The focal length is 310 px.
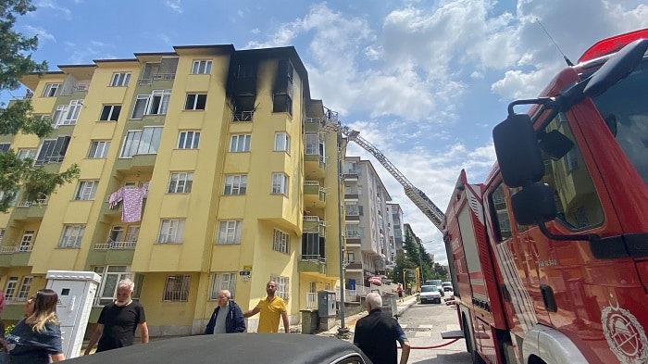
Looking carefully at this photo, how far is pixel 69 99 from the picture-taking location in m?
23.8

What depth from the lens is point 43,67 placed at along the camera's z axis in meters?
12.8

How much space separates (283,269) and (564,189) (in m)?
18.5

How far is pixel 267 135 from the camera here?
19.9 m

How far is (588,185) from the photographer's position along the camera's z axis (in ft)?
5.98

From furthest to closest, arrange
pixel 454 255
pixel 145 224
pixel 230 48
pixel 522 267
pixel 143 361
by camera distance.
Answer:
pixel 230 48 > pixel 145 224 > pixel 454 255 > pixel 522 267 > pixel 143 361

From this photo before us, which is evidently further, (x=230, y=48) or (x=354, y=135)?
(x=354, y=135)

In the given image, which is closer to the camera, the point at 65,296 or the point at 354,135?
the point at 65,296

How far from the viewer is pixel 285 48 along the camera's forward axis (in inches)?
854

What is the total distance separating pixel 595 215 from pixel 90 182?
81.8 feet

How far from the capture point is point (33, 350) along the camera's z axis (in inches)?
141

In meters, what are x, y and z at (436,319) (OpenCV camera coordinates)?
(6.07, 7.39, 16.66)

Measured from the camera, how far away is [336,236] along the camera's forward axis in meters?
25.6

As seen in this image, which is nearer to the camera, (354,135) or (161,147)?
(161,147)

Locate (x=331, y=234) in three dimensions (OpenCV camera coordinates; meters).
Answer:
(0.65, 4.38, 25.64)

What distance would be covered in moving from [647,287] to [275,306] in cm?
589

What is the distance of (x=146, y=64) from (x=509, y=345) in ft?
90.4

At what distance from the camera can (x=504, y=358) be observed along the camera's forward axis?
390 cm

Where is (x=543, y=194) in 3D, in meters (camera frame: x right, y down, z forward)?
(1.25, 0.07, 1.76)

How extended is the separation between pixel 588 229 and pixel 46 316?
18.0 feet

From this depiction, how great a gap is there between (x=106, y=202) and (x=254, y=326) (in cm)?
1221

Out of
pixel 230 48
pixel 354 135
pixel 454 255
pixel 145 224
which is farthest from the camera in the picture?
pixel 354 135

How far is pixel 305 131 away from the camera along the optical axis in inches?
1006
